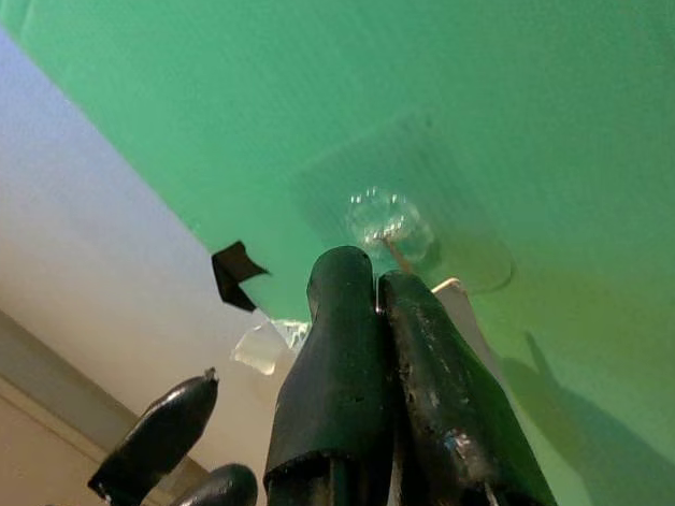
Operator: distance from camera to the spot at pixel x=465, y=289? Answer in centimeters.
Robot: 12.9 cm
Operator: Please tell me the depth of the spot at pixel x=226, y=219 as seen from the camera. Answer in centimeters.
Robot: 17.5 cm
Operator: Which is more close to camera, the spot at pixel x=387, y=258 or the spot at pixel x=296, y=35?
Robot: The spot at pixel x=296, y=35
Operator: Farther one, the spot at pixel x=86, y=240 or the spot at pixel x=264, y=183?
Robot: The spot at pixel x=86, y=240
Operator: How far is the spot at pixel x=116, y=40 from me, looking through this camera? Answer in centimeters.
Robot: 13.3 cm
